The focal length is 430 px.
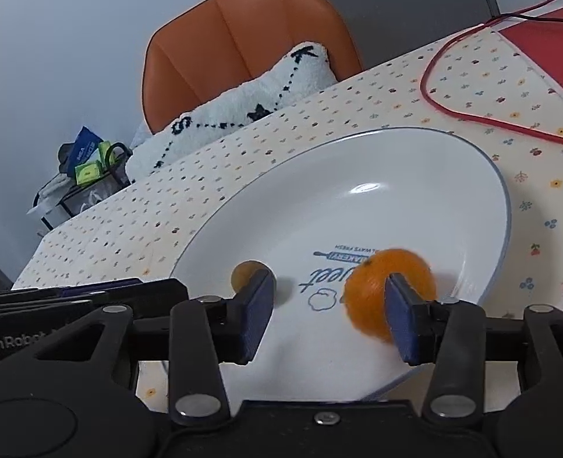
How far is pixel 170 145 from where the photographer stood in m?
0.849

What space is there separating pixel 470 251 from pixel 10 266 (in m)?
3.179

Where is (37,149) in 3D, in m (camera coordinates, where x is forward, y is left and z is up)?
(2.149, 1.389, 0.401)

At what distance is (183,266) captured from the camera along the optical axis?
0.931ft

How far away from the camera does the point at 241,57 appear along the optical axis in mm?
920

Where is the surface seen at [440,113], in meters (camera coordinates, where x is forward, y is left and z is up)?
(0.338, -0.133, 0.096)

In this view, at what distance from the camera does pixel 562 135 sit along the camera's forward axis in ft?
0.768

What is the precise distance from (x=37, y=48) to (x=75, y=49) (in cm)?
23.9

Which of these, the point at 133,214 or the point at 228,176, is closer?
the point at 228,176

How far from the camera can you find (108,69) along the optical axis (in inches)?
73.38

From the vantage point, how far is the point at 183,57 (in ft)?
2.971

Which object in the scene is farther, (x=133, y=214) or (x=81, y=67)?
(x=81, y=67)

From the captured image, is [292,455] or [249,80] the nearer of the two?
[292,455]

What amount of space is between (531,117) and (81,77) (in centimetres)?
211.0

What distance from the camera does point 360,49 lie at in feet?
5.750

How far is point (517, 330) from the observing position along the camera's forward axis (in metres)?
0.085

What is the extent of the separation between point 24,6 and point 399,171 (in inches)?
86.57

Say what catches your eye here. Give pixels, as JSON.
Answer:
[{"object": "orange", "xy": [376, 285]}]
